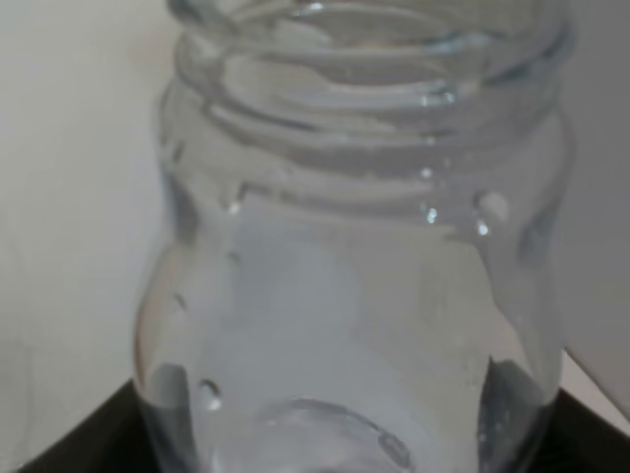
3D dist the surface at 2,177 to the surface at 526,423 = 0.25 metres.
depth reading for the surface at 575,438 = 0.09 metres.
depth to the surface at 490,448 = 0.11 metres.
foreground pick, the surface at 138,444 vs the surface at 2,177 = The surface at 138,444.
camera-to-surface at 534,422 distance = 0.10 metres.
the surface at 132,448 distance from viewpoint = 0.11 metres.
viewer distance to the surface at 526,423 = 0.10 metres.
